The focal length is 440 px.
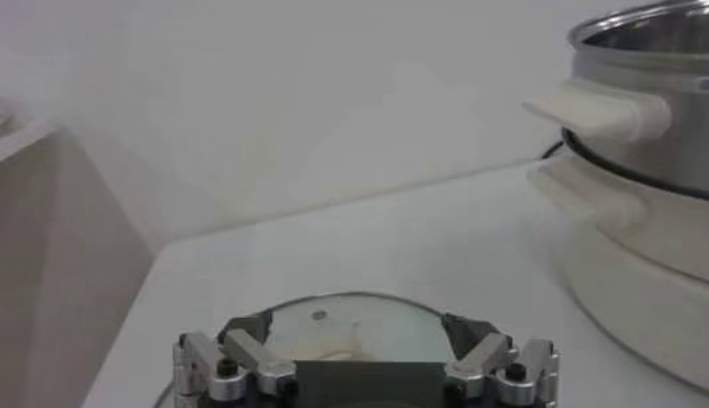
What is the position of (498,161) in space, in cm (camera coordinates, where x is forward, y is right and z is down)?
(64.5, 20.9, -6.2)

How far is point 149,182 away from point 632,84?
56.3 cm

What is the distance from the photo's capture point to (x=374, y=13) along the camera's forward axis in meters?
0.541

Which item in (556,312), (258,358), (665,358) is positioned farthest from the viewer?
(556,312)

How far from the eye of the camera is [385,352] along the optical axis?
36.5cm

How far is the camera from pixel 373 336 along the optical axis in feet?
1.253

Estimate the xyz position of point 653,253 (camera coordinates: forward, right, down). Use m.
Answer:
(0.284, 0.193, 0.032)

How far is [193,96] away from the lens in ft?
1.830

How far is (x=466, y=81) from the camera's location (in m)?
0.590

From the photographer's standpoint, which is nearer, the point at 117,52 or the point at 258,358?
the point at 258,358

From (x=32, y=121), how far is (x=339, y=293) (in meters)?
0.443

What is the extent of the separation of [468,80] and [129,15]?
429mm

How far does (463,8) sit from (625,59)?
0.340m

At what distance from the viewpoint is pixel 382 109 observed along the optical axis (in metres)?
0.592

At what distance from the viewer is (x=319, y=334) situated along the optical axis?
39.0cm

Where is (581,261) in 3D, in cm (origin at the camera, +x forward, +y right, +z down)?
(36.0, 18.6, 4.7)

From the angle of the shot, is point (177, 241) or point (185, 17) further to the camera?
point (177, 241)

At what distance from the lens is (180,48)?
0.532m

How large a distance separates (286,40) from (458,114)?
249 mm

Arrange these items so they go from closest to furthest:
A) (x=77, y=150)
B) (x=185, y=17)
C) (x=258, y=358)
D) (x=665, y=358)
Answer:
(x=258, y=358)
(x=665, y=358)
(x=185, y=17)
(x=77, y=150)

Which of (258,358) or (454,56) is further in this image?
(454,56)

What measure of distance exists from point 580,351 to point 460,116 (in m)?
0.358

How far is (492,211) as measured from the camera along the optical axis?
536 millimetres
